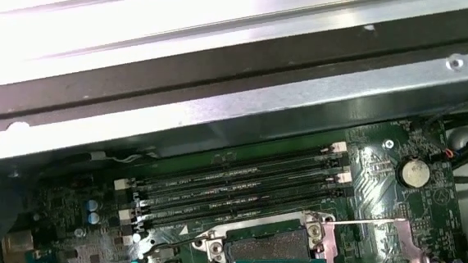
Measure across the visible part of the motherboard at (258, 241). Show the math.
Physical size ≈ 30.9 cm
Edges: (26, 252), (461, 232)
Apparent size = √((461 - 26)² + (252 - 232)²) = 435 px
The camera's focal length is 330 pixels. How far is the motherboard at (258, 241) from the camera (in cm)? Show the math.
Depth = focal length × physical size / apparent size = 330 × 30.9 / 435 = 23.4 cm
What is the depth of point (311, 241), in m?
0.231
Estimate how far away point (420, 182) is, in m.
0.229
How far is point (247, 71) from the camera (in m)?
0.082
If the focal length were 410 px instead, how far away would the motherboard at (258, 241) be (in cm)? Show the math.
Depth = focal length × physical size / apparent size = 410 × 30.9 / 435 = 29.1 cm
